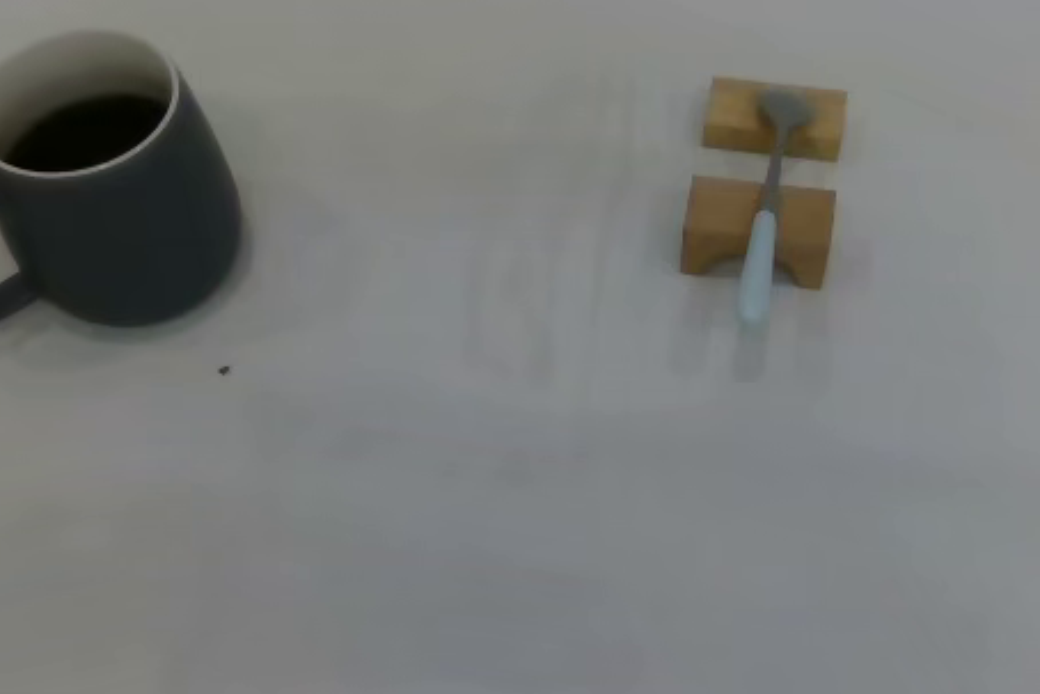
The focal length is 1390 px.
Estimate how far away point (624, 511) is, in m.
0.54
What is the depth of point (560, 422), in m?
0.56
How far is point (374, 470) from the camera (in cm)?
54.4
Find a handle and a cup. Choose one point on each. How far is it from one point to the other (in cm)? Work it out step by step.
Handle: at (757, 275), depth ≈ 55.4 cm
Cup: at (106, 184), depth ≈ 50.9 cm
Offset across the image ≈ 24.3 cm
Depth offset = 55.4 - 50.9 = 4.5 cm
Straight-line distance = sqrt(offset across the image^2 + depth offset^2) = sqrt(24.3^2 + 4.5^2) = 24.7 cm
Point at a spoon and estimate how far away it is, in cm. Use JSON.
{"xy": [786, 111], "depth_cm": 60.8}
